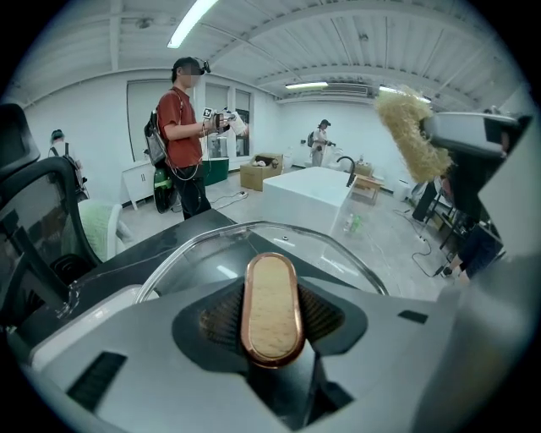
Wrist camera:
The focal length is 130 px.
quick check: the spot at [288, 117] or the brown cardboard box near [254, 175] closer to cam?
The brown cardboard box near [254, 175].
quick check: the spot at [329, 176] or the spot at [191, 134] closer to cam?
The spot at [191, 134].
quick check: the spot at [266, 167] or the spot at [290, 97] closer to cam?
The spot at [266, 167].
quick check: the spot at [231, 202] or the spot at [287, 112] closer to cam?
The spot at [231, 202].
